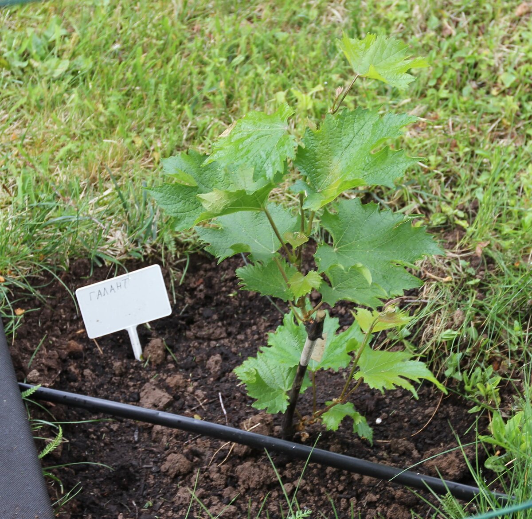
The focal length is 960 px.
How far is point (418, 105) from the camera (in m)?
1.541
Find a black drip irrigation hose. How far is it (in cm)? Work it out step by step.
Location: (264, 442)
Opposite edges: (22, 386), (510, 498)
Apparent size = √((510 - 22)² + (498 - 386)²) = 501 px
Actual size ≈ 58.2 cm
Distance = focal length × actual size / apparent size = 960 × 58.2 / 501 = 111.5 cm
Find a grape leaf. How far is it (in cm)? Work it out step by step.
Location: (208, 190)
Opposite edges: (148, 189), (271, 190)
Apparent size = √((271 - 148)² + (190 - 189)²) = 123 px
Actual size ≈ 12.3 cm
Distance = focal length × actual size / apparent size = 960 × 12.3 / 123 = 96.0 cm
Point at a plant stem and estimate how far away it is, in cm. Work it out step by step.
Location: (301, 372)
Opposite edges: (282, 438), (321, 310)
Apparent size = √((321 - 282)² + (438 - 310)²) = 134 px
Actual size ≈ 14.6 cm
Distance = focal length × actual size / apparent size = 960 × 14.6 / 134 = 104.6 cm
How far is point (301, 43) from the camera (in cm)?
164.0
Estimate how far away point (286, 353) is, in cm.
109.7
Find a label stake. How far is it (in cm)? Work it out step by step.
Location: (124, 304)
Opposite edges: (83, 318), (166, 290)
Apparent size = √((166 - 83)² + (318 - 290)²) = 88 px
Actual size ≈ 11.2 cm
Distance = focal length × actual size / apparent size = 960 × 11.2 / 88 = 122.2 cm
